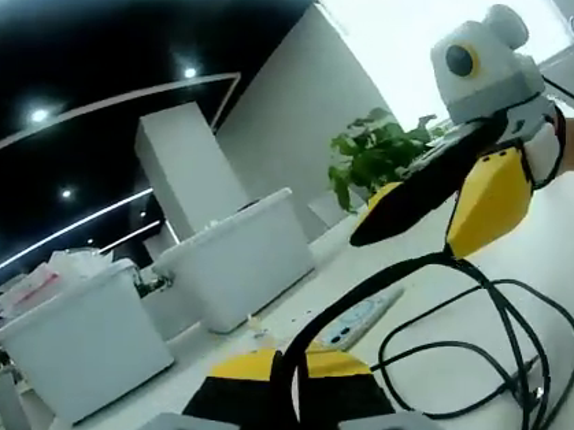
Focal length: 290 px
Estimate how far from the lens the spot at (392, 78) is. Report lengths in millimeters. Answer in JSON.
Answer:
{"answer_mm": 2261}
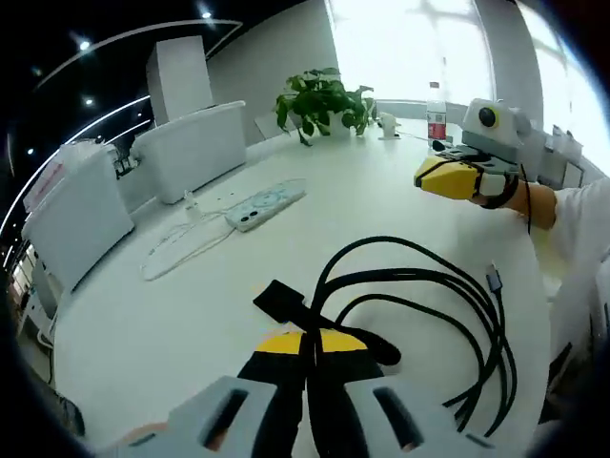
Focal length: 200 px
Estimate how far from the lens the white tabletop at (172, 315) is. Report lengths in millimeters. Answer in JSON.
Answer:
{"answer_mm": 185}
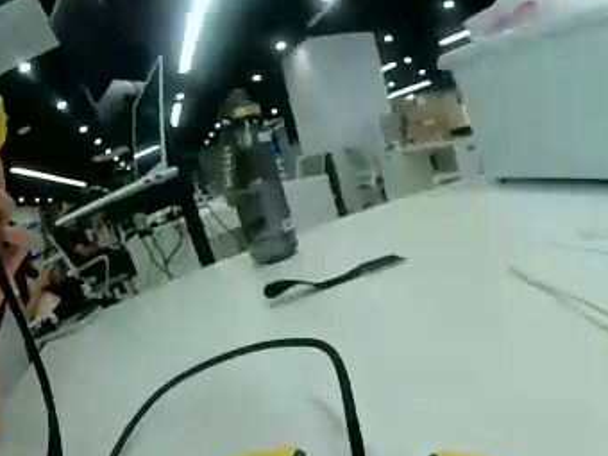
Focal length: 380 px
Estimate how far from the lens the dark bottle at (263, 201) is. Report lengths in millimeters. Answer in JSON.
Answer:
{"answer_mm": 509}
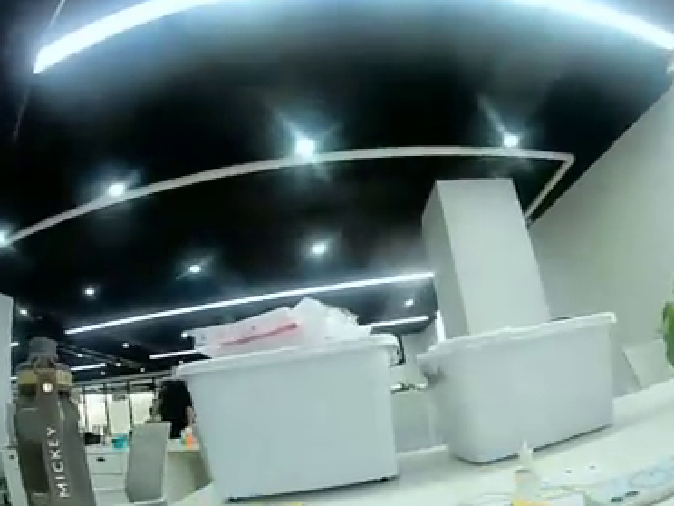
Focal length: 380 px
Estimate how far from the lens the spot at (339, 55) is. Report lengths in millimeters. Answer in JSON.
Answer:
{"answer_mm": 2351}
